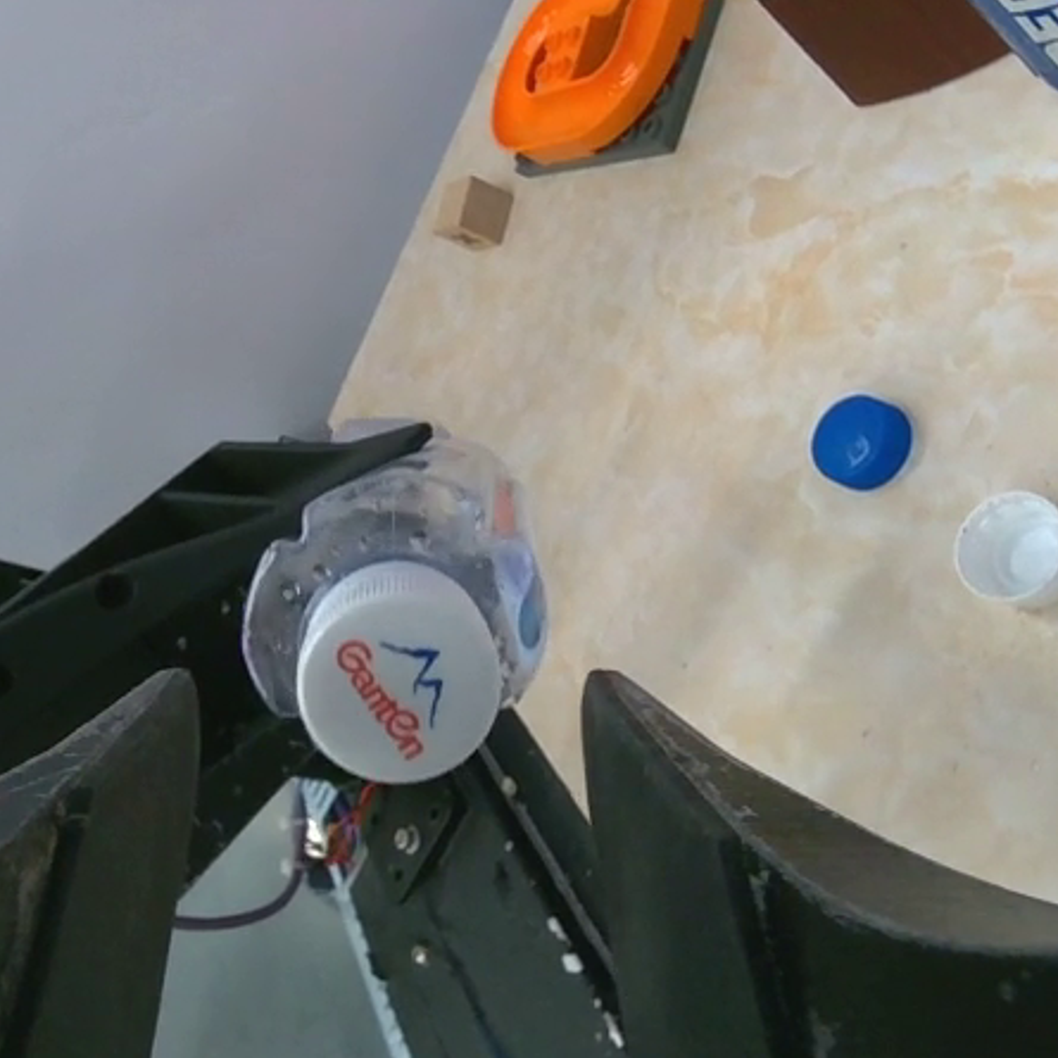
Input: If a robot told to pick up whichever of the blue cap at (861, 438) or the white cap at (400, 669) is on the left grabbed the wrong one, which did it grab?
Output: The blue cap.
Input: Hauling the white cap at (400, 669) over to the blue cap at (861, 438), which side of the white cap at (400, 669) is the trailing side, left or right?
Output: Left.
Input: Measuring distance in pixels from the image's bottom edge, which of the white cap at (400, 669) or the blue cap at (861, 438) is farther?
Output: The blue cap.
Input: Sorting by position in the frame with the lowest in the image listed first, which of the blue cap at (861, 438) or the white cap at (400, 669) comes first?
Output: The white cap.
